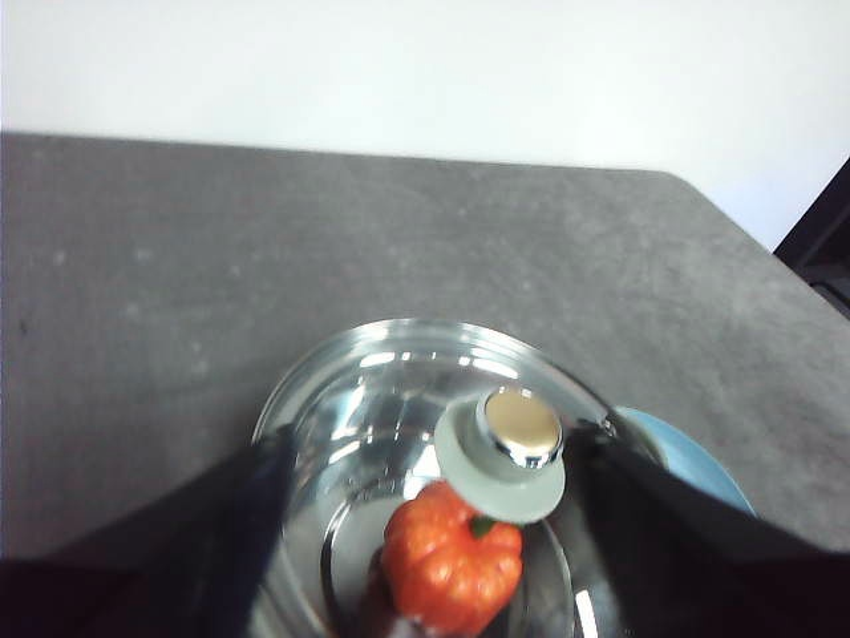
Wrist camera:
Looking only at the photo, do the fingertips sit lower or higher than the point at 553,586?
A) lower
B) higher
B
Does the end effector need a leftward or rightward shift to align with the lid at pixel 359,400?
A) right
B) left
B
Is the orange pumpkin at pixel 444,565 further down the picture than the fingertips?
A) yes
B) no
A
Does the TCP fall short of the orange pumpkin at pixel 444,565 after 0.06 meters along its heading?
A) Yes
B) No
A
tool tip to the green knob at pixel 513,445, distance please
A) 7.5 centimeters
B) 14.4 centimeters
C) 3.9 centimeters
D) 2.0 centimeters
B
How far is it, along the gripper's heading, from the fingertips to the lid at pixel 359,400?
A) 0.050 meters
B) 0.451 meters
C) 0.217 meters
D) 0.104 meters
C
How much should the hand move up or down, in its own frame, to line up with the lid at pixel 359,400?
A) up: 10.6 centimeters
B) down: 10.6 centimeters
B
